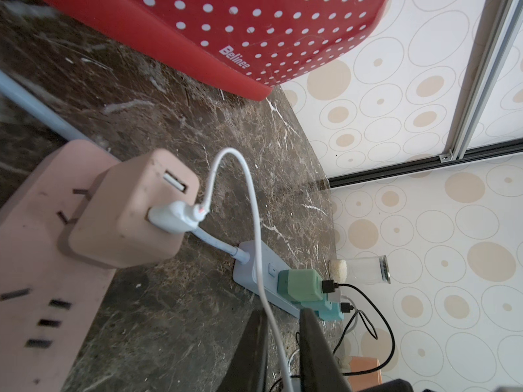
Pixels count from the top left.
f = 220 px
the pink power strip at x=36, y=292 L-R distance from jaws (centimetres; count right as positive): -9
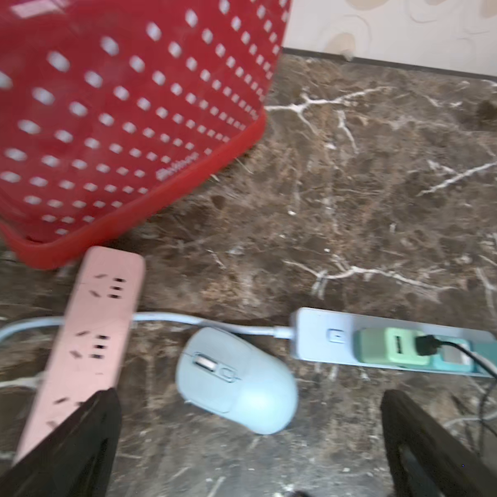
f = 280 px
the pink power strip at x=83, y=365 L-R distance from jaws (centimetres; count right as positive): -12
